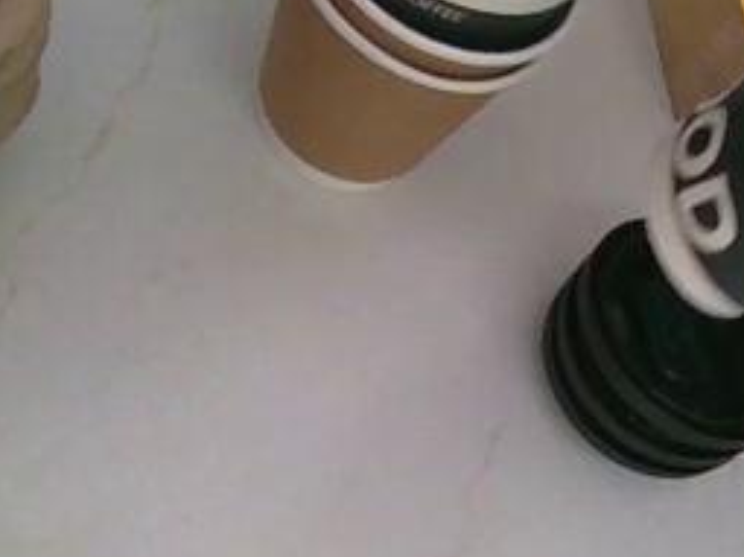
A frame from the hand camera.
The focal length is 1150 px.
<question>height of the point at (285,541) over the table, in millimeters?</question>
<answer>0mm</answer>
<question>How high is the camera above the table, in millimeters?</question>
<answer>347mm</answer>
